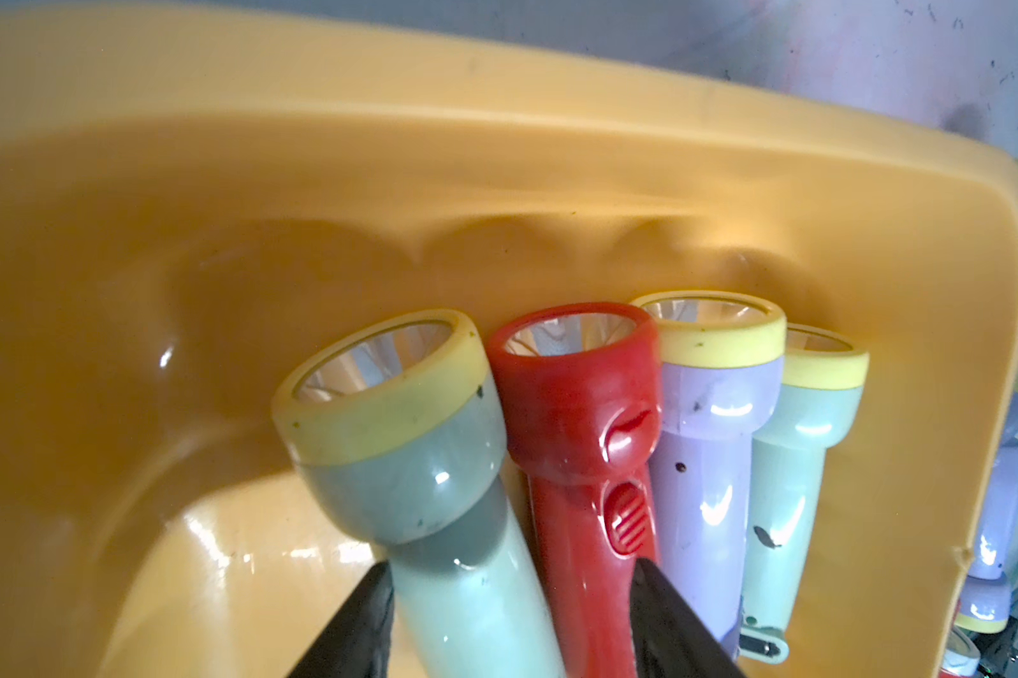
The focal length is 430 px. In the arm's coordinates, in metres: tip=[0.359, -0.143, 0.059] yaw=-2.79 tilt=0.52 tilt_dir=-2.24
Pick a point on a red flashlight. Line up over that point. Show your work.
Red flashlight: at (574, 358)
Spot straight below the gripper: (508, 560)
Offset right in the picture ≈ 0.015 m
Offset up in the picture ≈ 0.042 m
Picture right, in the arm's axes = (cos(yaw), sin(yaw)) = (cos(-2.79), sin(-2.79)) = (-0.939, -0.344)
Picture up, in the arm's axes = (-sin(yaw), cos(yaw)) = (0.344, -0.939)
Move = offset right · picture right + offset up · picture up = 0.015 · (-0.939, -0.344) + 0.042 · (0.344, -0.939) = (0.000, -0.045) m
New position = tip + move = (0.359, -0.143) + (0.000, -0.045) = (0.359, -0.188) m
Length of the move = √(0.000² + (-0.045)²) = 0.045 m
Lined up already (within 0.02 m)? 0.045 ≥ 0.02, so no
